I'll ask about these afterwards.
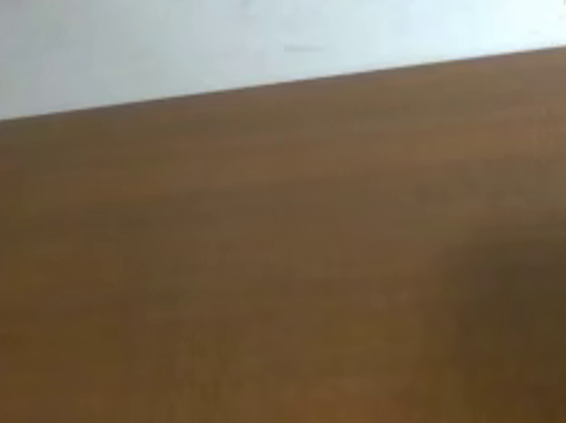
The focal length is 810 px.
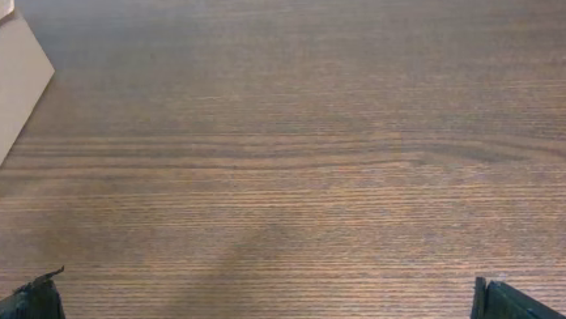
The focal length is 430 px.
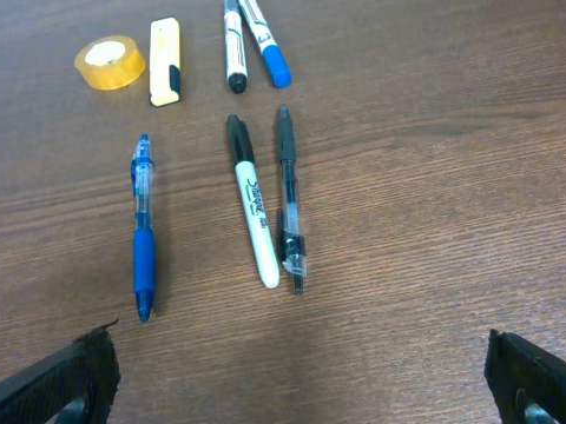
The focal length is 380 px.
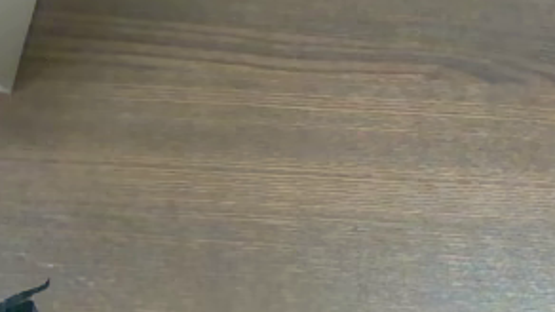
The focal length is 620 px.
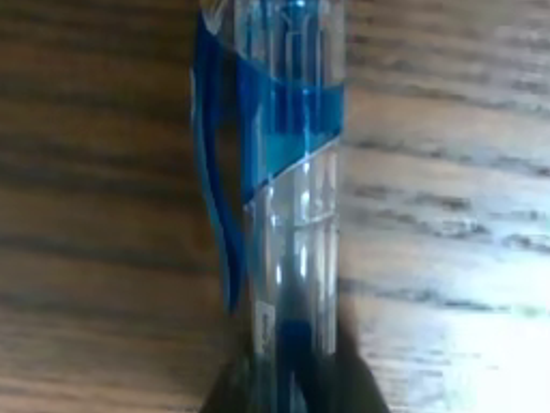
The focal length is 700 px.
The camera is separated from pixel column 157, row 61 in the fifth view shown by 0.08 metres.
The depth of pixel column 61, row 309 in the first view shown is 0.42 metres.
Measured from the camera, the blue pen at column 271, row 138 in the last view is 0.08 metres away.
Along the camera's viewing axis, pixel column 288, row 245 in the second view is 0.24 metres out.
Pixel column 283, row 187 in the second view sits 0.26 metres from the camera.
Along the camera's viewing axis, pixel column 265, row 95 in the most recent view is 0.08 metres out.
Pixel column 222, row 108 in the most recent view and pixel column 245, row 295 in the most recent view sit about 0.03 metres from each other.
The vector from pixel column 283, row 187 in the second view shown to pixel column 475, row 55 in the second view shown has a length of 0.19 metres.
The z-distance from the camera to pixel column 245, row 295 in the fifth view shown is 0.09 metres.
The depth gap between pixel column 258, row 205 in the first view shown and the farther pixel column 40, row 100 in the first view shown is 0.17 metres.
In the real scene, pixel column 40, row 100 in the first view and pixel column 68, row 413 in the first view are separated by 0.36 metres, point to point.
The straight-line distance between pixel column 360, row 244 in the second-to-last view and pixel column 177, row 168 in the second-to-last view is 0.13 metres.
